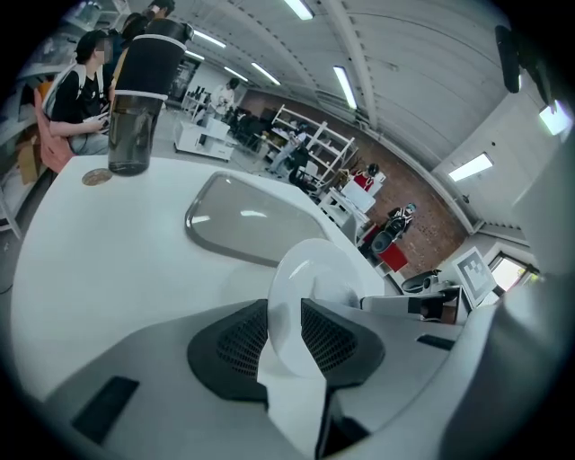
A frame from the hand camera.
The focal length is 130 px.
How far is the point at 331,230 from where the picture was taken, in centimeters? 51.6 centimeters, roughly.
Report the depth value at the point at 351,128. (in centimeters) That's 324.6 centimeters.
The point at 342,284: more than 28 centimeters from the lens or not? No.
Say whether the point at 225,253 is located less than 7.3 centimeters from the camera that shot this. No.
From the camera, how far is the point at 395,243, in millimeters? Depth: 3036 millimeters.
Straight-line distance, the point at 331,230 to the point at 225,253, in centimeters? roughly 42.9 centimeters
